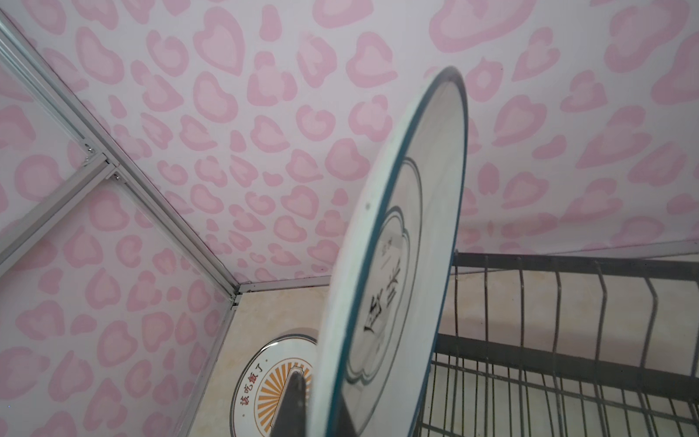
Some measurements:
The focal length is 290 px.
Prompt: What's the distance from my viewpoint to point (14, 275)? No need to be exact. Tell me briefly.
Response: Somewhere near 35 cm.

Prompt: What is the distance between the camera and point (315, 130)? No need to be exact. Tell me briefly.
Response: Around 44 cm.

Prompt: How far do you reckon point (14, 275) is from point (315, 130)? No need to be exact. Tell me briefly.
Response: Close to 47 cm.

